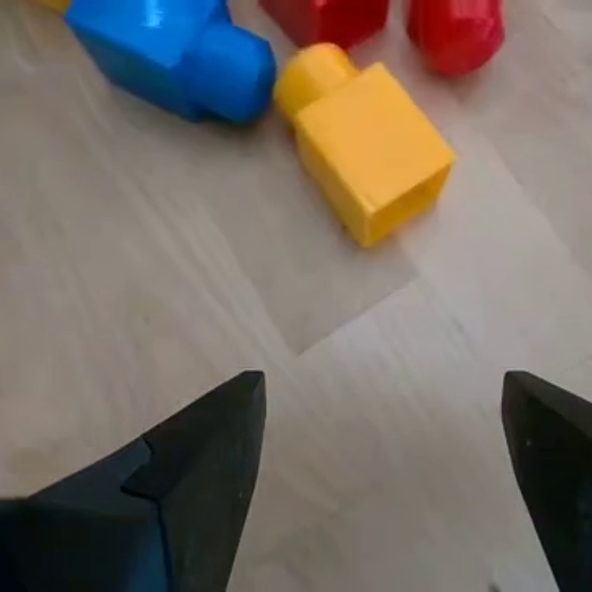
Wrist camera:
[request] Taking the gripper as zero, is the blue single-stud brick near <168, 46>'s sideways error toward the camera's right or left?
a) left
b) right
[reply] a
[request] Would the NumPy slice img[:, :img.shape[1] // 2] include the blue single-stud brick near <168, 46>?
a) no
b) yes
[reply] b
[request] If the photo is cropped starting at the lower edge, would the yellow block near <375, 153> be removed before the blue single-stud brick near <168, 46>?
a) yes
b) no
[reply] a
